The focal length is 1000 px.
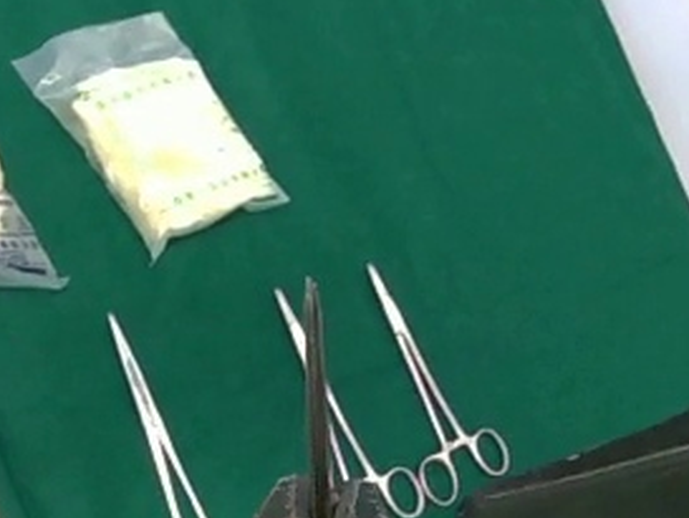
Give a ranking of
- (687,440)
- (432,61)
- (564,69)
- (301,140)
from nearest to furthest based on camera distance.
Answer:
(687,440), (301,140), (432,61), (564,69)

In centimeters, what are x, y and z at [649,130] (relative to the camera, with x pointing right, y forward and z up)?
(23.6, 77.7, 9.8)

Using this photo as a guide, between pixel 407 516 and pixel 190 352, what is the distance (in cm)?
14.4

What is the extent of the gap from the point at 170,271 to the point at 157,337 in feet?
0.118

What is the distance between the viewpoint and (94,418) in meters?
0.447

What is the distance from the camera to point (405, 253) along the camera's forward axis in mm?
587

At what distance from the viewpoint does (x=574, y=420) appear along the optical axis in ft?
1.999

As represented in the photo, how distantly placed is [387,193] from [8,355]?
0.815 feet

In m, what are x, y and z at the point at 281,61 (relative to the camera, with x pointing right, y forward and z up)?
(-0.036, 0.592, 0.112)

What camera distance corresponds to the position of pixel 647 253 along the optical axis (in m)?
0.713

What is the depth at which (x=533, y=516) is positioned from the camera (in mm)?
179

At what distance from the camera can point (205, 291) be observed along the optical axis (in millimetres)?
505

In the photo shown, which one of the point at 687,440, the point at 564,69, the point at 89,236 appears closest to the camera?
the point at 687,440

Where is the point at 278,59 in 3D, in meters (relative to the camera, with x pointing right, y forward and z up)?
(-0.037, 0.591, 0.113)

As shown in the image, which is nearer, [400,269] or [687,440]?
[687,440]

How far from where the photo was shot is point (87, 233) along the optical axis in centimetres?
48.3

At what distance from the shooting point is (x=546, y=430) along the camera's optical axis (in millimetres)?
593

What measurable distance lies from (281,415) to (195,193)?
4.65 inches

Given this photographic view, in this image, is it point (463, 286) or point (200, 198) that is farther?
point (463, 286)

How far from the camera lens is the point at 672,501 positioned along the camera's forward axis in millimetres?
175

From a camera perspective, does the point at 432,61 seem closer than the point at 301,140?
No

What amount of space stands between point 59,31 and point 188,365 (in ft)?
0.597

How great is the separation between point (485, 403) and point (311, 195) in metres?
0.156
